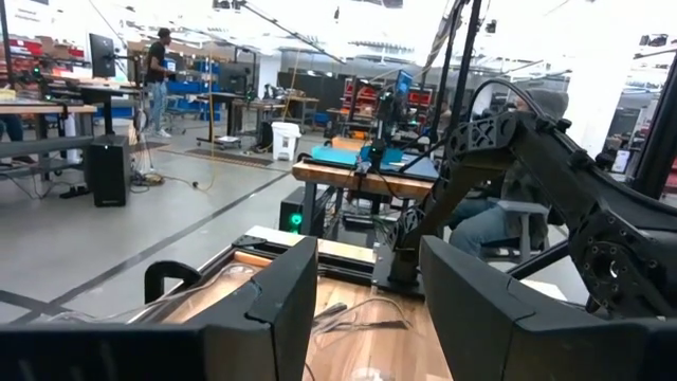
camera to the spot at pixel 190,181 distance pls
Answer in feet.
14.2 ft
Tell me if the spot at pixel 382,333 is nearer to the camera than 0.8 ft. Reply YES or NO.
NO
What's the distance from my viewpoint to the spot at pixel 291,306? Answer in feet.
0.2 ft
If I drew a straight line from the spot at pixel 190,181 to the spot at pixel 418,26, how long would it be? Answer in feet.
12.8 ft
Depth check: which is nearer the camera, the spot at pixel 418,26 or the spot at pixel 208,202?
the spot at pixel 208,202
